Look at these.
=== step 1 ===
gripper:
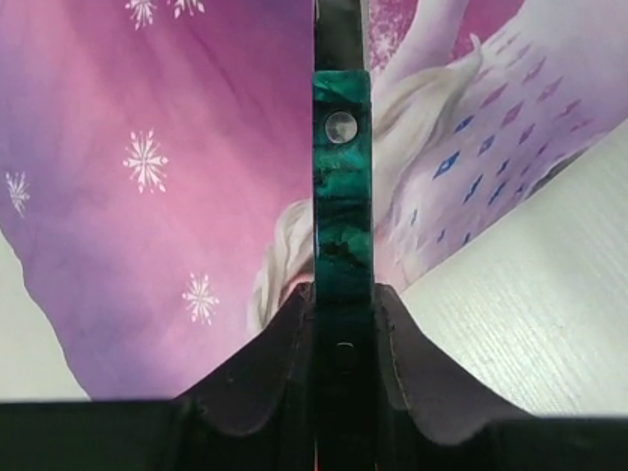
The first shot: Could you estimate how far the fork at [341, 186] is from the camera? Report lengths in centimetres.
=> Approx. 11.8 centimetres
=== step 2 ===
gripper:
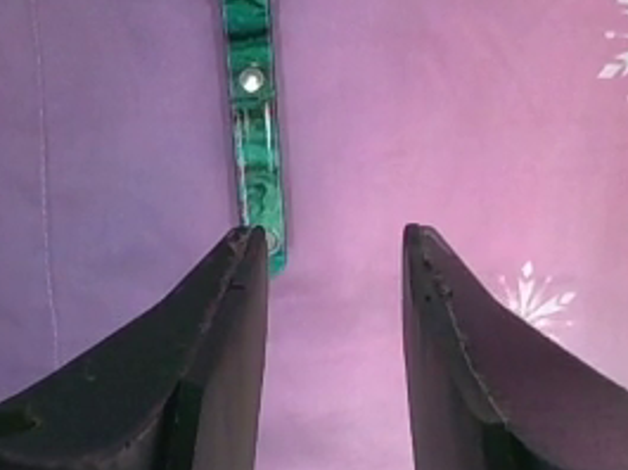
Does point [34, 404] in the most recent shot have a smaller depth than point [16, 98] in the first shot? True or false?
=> True
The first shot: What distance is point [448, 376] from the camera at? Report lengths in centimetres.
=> Approx. 8.8 centimetres
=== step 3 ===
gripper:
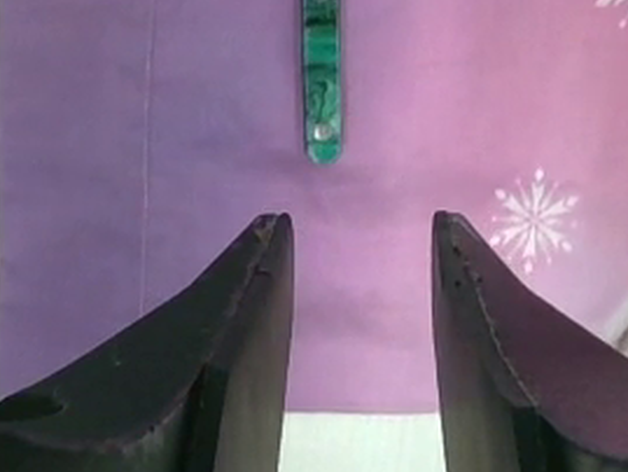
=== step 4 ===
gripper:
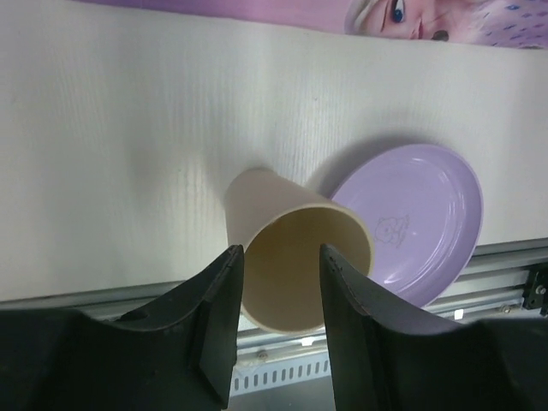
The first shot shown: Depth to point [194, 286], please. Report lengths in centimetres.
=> Approx. 38.3 centimetres
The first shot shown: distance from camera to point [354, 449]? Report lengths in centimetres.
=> Approx. 11.3 centimetres
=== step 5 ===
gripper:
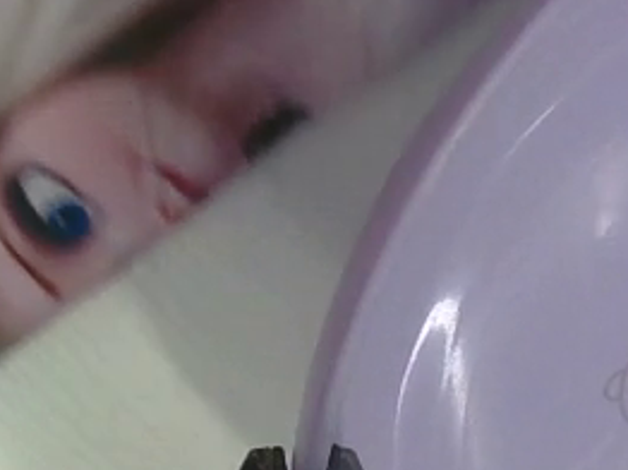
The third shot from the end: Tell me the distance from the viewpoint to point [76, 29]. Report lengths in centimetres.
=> Approx. 28.8 centimetres
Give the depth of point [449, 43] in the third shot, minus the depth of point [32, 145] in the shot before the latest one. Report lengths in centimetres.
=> 5.8 centimetres
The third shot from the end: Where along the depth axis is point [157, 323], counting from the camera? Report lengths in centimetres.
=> Approx. 10.2 centimetres
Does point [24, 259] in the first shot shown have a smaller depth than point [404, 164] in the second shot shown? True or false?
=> False
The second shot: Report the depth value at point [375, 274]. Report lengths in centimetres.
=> Approx. 26.7 centimetres
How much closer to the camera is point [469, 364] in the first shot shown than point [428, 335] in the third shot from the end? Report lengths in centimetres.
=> 5.3 centimetres
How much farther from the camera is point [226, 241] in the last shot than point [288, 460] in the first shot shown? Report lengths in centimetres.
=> 14.7 centimetres
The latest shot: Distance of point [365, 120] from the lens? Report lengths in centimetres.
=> Approx. 21.8 centimetres
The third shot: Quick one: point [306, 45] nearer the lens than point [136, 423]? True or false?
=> False
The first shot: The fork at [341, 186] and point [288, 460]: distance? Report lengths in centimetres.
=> Approx. 6.1 centimetres
